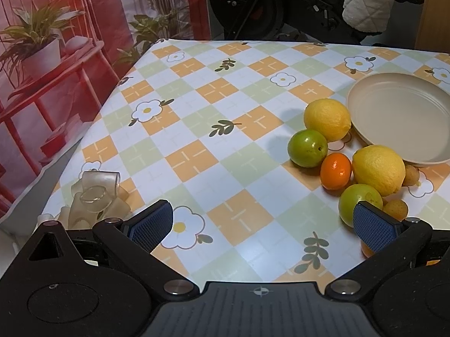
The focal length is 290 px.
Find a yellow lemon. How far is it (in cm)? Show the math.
Pixel: (328, 117)
Edges: (308, 105), (348, 131)
Span in the image = sqrt((348 - 308)**2 + (131 - 105)**2) = 48 px
Physical span ~ 6.0 cm
Depth = focal length * physical span / span in the image = 290 * 6.0 / 48 = 36.2 cm
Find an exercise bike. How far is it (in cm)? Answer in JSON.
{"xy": [250, 0], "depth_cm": 125.3}
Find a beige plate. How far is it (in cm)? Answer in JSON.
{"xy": [400, 112], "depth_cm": 39.8}
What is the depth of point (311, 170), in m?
0.345
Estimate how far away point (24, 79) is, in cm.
61.4
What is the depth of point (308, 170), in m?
0.345
